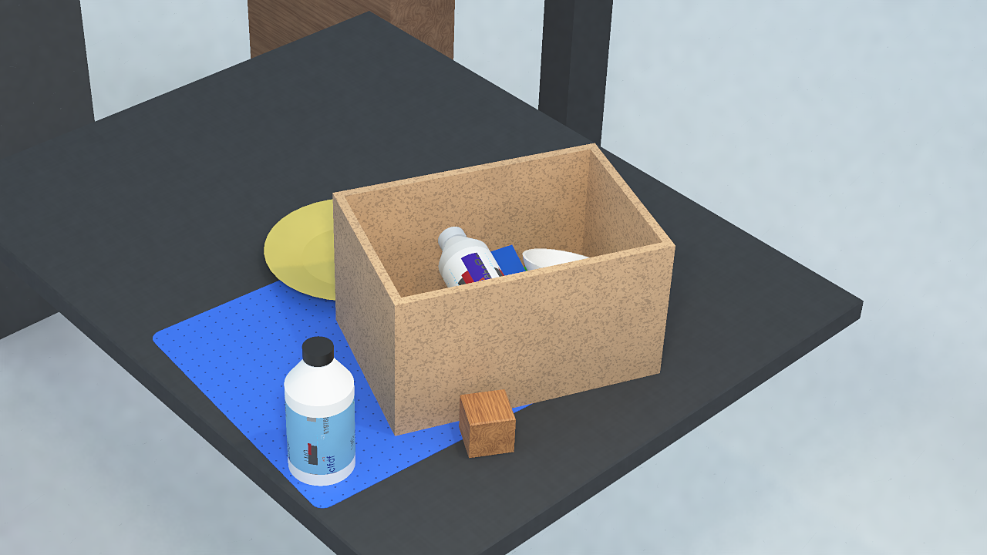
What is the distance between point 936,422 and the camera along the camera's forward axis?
312.3cm

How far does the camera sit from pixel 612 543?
286.1 centimetres

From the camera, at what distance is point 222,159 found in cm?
217.1

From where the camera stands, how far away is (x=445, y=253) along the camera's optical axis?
1.808 m

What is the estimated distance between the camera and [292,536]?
2847mm

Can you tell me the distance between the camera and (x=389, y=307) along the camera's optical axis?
1.698 metres

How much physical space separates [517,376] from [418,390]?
4.27 inches

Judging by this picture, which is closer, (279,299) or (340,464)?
(340,464)

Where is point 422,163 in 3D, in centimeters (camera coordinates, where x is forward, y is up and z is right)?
(217.8, 14.2, -8.8)

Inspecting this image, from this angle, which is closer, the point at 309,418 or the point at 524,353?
the point at 309,418

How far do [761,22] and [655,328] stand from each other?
8.434 ft

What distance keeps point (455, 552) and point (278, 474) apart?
7.98 inches

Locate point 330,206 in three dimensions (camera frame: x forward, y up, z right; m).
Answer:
(2.073, 0.085, -0.193)

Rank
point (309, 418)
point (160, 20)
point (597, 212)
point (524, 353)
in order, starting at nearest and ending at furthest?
1. point (309, 418)
2. point (524, 353)
3. point (597, 212)
4. point (160, 20)

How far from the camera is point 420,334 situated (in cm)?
171.2

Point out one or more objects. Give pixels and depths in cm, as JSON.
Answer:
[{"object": "cube", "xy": [486, 423], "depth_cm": 173.4}]

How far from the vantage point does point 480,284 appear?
1708 millimetres

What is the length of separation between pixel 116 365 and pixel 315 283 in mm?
1309
